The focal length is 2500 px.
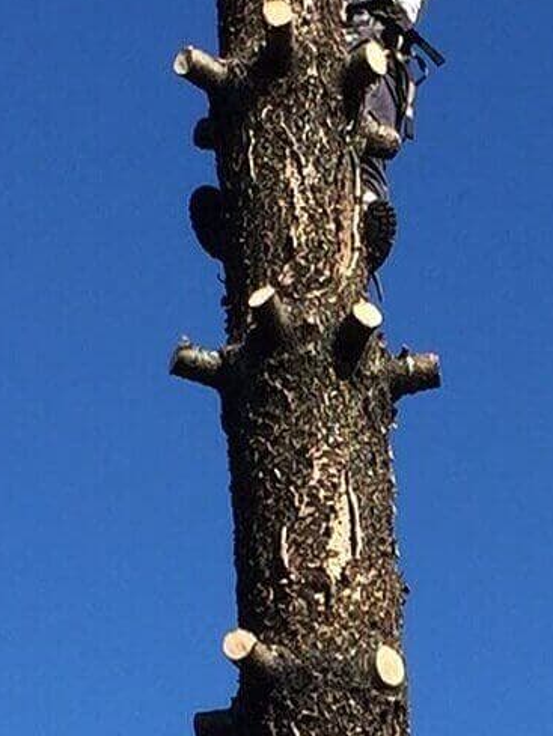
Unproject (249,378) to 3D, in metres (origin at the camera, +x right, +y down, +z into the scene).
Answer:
(-0.07, 0.03, 6.24)

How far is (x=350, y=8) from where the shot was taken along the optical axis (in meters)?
7.63

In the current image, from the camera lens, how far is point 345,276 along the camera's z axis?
6392 millimetres

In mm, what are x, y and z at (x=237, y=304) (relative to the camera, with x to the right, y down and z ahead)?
(-101, -163, 6443)

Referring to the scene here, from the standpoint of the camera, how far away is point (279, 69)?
653cm

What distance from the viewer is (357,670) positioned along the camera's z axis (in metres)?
5.89

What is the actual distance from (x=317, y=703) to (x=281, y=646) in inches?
6.9

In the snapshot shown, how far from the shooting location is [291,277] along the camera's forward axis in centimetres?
634

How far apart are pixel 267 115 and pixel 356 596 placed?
133 cm

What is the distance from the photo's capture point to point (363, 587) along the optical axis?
6.06 m

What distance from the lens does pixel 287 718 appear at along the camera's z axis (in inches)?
231

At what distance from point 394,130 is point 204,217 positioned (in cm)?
86

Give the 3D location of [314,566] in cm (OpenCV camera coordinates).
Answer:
(9, 48, 605)

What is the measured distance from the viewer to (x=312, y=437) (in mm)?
6164

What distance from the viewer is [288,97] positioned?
6548 mm

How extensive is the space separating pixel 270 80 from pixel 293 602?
143 centimetres

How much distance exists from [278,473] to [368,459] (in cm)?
24

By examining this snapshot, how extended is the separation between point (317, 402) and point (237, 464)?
27 centimetres
